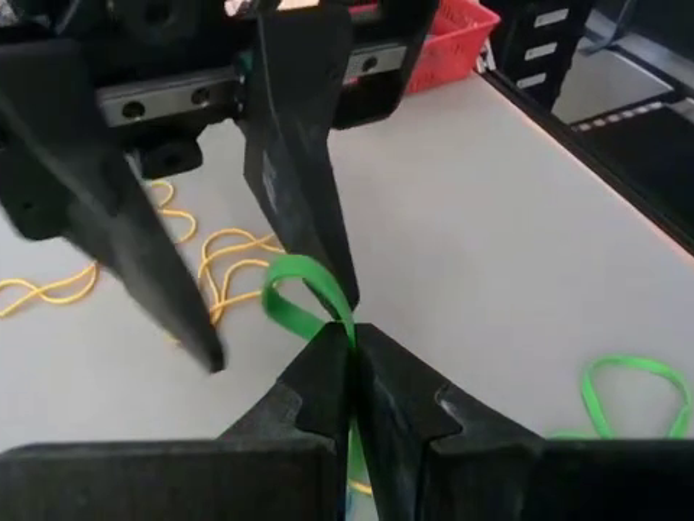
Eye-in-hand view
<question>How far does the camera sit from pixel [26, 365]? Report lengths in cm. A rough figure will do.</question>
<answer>28 cm</answer>
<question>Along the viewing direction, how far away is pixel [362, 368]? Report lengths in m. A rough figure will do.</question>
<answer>0.09 m</answer>
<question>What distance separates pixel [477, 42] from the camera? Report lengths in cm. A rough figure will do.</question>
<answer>44 cm</answer>
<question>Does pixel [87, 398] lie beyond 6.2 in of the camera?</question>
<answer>yes</answer>
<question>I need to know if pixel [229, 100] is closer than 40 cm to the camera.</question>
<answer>yes</answer>
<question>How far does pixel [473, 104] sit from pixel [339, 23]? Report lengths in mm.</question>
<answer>348 mm</answer>
